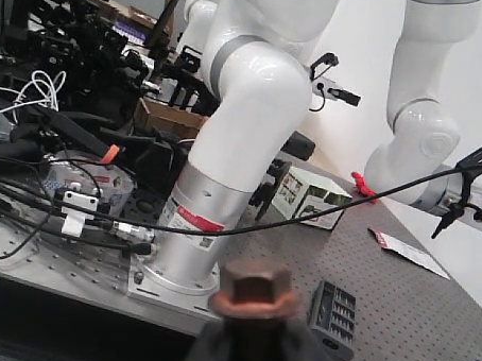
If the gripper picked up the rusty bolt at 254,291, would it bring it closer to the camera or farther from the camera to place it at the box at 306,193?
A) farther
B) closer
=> A
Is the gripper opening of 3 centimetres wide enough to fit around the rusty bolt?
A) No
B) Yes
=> B
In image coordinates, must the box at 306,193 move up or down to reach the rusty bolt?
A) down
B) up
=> A
